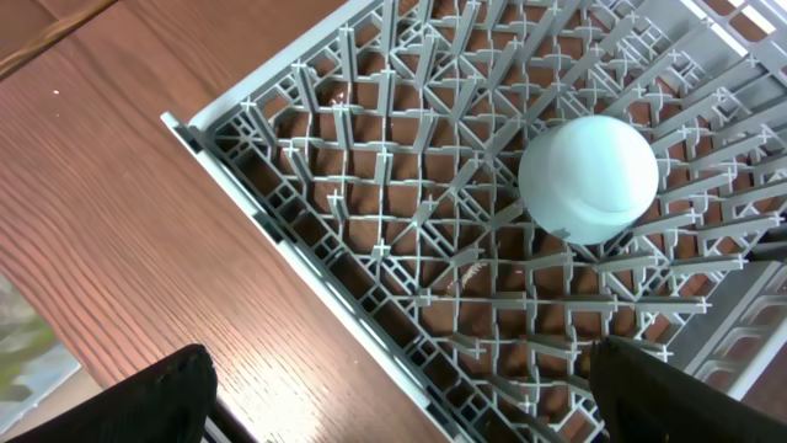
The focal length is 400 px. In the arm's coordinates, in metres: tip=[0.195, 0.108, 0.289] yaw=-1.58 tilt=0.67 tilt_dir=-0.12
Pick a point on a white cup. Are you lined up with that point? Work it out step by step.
White cup: at (588, 167)
Spot straight below the gripper: (368, 326)
Error right in the picture ≈ 0.178 m
Error up in the picture ≈ 0.128 m
Picture right, in the arm's axes = (cos(yaw), sin(yaw)) = (cos(-1.58), sin(-1.58)) = (-0.009, -1.000)
Picture up, in the arm's axes = (-sin(yaw), cos(yaw)) = (1.000, -0.009)
Move = error right × picture right + error up × picture up = 0.178 × (-0.009, -1.000) + 0.128 × (1.000, -0.009) = (0.126, -0.179) m
New position = tip + move = (0.195, 0.108) + (0.126, -0.179) = (0.321, -0.071) m
Length of the move = √(0.126² + (-0.179)²) = 0.219 m
Lined up (within 0.02 m)? 0.219 ≥ 0.02, so no
